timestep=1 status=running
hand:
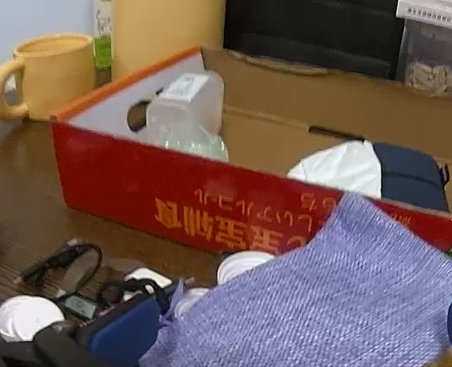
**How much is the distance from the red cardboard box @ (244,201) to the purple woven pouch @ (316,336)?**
4.1 in

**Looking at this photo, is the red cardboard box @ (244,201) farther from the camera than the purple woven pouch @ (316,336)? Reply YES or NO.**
YES

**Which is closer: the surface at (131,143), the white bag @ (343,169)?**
the surface at (131,143)

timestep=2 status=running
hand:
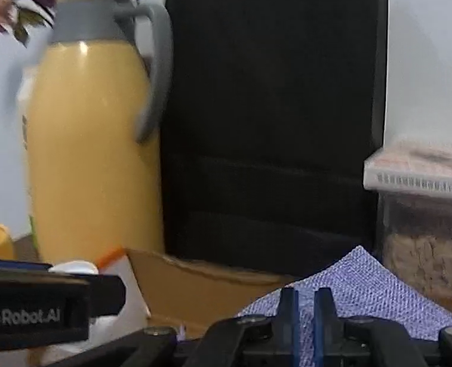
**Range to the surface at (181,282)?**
14.8 in

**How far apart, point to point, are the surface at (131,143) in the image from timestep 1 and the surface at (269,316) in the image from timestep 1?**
5.4 in

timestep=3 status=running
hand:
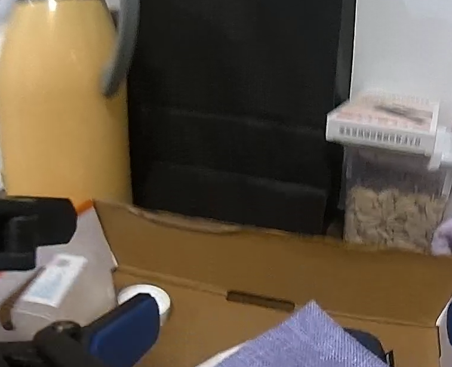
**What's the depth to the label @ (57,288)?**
10.8 in

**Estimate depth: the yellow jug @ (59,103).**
15.0 in

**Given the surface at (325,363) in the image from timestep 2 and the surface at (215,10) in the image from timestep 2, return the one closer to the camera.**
the surface at (325,363) in the image from timestep 2

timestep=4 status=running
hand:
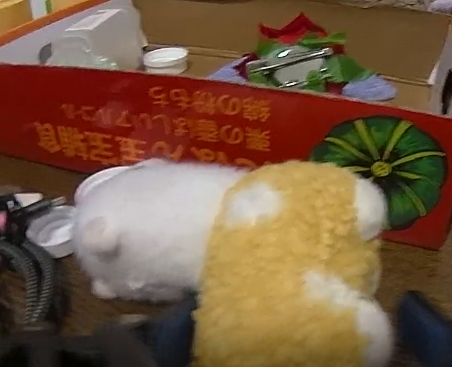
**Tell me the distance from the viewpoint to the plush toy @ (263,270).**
4.4 in

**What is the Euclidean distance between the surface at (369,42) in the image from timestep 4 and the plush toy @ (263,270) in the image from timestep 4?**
12.5 in

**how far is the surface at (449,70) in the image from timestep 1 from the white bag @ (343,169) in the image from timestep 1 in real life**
10.0 in

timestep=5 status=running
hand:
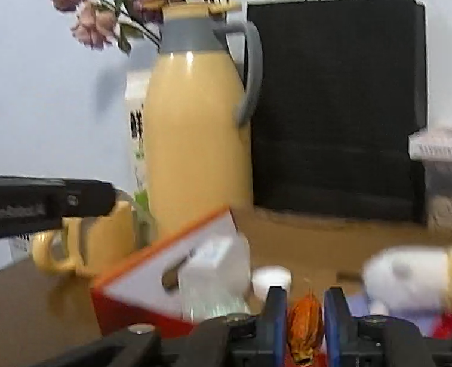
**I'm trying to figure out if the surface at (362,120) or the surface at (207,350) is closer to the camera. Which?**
the surface at (207,350)

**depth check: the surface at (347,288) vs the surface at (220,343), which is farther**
the surface at (347,288)

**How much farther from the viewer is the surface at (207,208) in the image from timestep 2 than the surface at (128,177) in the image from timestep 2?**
4.1 in

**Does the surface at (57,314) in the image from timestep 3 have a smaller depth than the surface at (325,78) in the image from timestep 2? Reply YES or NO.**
YES

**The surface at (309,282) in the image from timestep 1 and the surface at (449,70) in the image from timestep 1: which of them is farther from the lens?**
the surface at (449,70) in the image from timestep 1

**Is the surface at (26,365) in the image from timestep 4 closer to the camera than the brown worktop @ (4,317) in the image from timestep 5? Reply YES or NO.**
YES

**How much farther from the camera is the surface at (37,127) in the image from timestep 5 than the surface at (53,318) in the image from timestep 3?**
34.4 in

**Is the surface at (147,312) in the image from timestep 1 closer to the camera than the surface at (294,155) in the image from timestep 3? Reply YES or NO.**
YES

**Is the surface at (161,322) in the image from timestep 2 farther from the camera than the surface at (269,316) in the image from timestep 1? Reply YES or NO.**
YES

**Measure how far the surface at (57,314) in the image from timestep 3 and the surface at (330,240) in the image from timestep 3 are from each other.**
8.0 in

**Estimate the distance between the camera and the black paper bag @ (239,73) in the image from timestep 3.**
18.0 in

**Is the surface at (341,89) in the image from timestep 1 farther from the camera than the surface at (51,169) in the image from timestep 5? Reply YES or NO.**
NO

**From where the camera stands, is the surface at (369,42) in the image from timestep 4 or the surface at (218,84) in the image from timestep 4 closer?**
the surface at (218,84) in the image from timestep 4

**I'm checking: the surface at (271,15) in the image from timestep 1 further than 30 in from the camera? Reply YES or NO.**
NO

